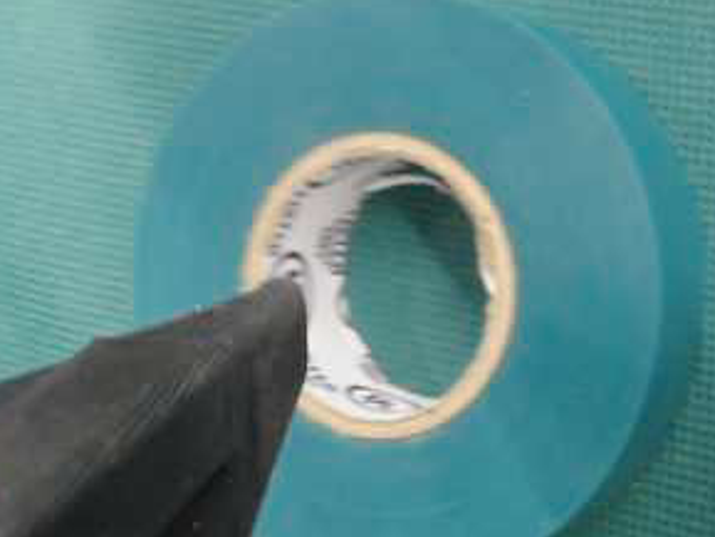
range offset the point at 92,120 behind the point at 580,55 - 5 cm
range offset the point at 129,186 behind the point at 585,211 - 6 cm
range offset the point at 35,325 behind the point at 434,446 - 6 cm
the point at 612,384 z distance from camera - 16 cm
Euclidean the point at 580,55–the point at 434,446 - 4 cm
